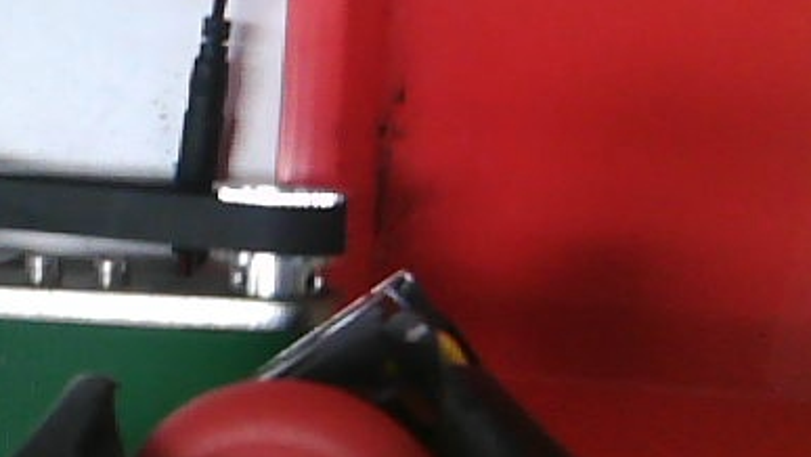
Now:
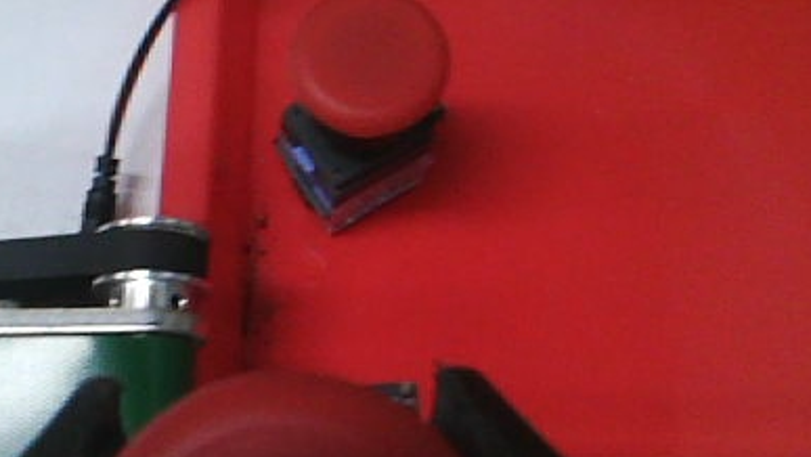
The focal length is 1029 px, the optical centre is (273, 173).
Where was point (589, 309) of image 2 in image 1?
[782, 212]
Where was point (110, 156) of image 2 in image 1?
[220, 14]
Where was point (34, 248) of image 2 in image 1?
[143, 206]
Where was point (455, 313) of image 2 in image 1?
[620, 212]
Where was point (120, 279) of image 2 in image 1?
[245, 260]
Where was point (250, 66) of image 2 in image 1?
out of view
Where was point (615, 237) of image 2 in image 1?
out of view
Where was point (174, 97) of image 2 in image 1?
out of view
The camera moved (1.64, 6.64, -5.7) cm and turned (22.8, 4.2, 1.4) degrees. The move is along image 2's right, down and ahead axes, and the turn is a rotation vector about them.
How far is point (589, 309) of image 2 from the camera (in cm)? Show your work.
In image 1: (782, 212)
Lens distortion: small
Without the rotation = (782, 212) rotated by (-22.8, -4.2, -1.4) degrees = (741, 630)
Shift in y = 630 − 309 = 321 px
Pixels from centre = 630 − 173 = 457 px
Depth = (focal length × move down − pixels from centre × move ahead) / shift = (1029 × 6.64 − 457 × (-5.7)) / 321 = (6832.56 − (-2604.9)) / 321 = 9437.46 / 321 = 29.4 cm
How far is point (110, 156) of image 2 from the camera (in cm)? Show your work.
In image 1: (220, 14)
Lens distortion: small
Without the rotation = (220, 14) rotated by (-22.8, -4.2, -1.4) degrees = (142, 433)
Shift in y = 433 − 156 = 277 px
Pixels from centre = 433 − 173 = 260 px
Depth = (focal length × move down − pixels from centre × move ahead) / shift = (1029 × 6.64 − 260 × (-5.7)) / 277 = (6832.56 − (-1482)) / 277 = 8314.56 / 277 = 30.0 cm
